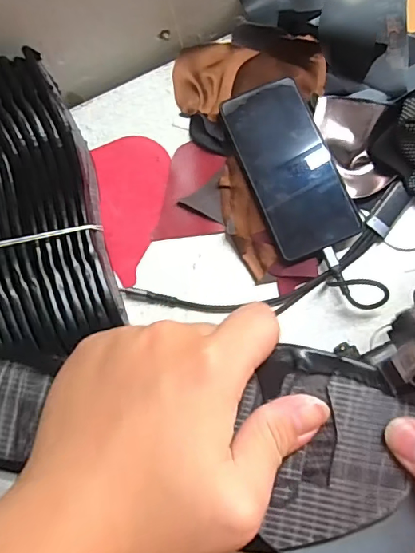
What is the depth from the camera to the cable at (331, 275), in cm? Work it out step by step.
Edges: (126, 297), (404, 189)
Actual size across the view ≈ 26.0 cm
Size in pixels = √((404 - 126)² + (297 - 189)²) = 298 px
Focal length ≈ 470 px
Depth = focal length × actual size / size in pixels = 470 × 26.0 / 298 = 41.0 cm
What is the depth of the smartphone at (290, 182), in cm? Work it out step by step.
Edges: (251, 90), (324, 248)
Actual size across the view ≈ 15.8 cm
Size in pixels = √((324 - 251)² + (248 - 90)²) = 174 px
Depth = focal length × actual size / size in pixels = 470 × 15.8 / 174 = 42.7 cm
